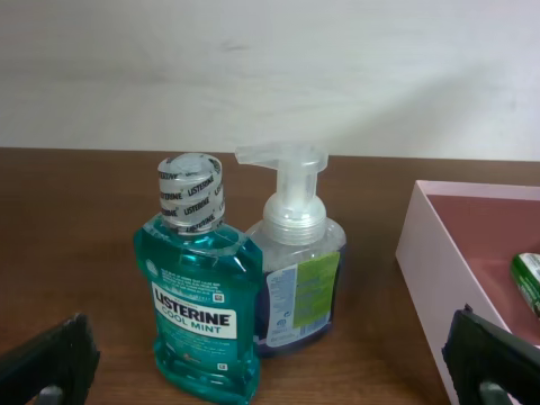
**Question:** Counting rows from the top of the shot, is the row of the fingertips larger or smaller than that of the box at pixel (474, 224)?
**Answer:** larger

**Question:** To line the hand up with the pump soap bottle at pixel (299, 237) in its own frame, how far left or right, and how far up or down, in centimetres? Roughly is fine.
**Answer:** right: 2 cm; down: 5 cm

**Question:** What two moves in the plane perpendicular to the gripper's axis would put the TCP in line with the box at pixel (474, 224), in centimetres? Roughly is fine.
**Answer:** right: 20 cm; down: 11 cm

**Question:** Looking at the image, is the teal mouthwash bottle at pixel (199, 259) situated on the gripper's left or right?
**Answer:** left

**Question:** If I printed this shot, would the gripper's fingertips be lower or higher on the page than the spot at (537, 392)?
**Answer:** higher

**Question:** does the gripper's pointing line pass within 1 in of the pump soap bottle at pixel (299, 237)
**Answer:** no

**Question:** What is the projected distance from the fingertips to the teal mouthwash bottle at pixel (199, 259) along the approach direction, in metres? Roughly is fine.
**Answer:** 0.08 m

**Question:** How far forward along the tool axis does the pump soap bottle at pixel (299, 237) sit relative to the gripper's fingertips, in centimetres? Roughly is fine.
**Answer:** 13 cm

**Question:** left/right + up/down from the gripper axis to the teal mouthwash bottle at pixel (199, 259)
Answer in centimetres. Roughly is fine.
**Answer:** left: 4 cm; down: 4 cm

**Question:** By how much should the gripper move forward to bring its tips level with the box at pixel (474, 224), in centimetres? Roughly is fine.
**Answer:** 25 cm

